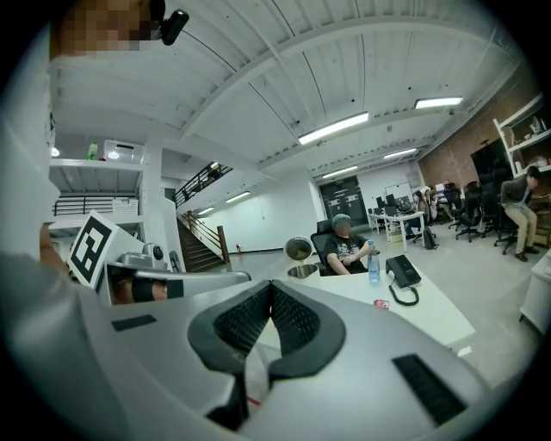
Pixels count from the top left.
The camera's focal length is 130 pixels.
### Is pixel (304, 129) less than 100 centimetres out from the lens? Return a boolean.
False

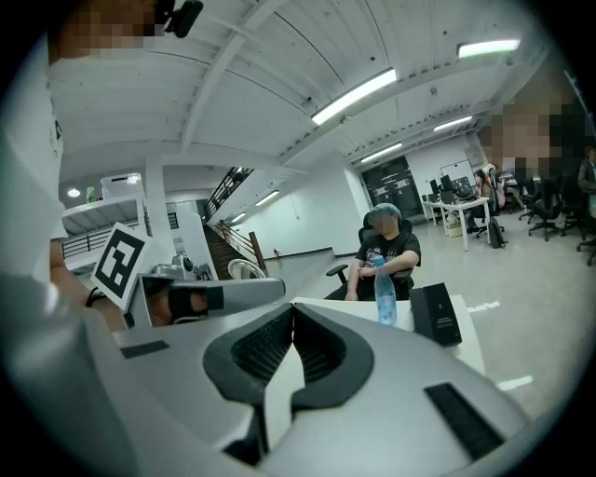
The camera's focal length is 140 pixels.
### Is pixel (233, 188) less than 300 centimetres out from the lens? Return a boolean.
False

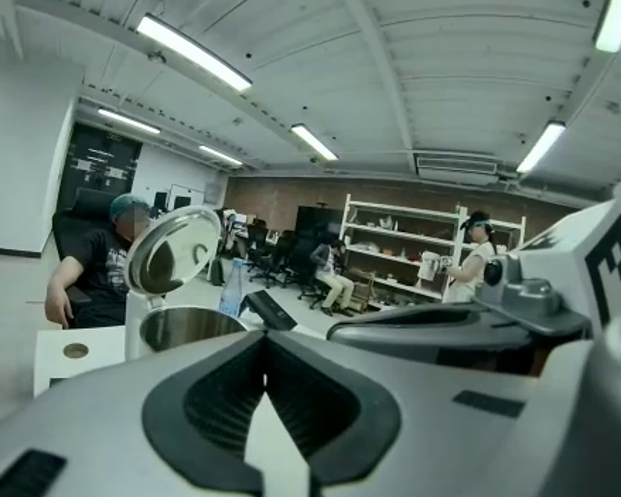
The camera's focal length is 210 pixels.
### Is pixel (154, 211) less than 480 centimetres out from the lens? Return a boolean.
True

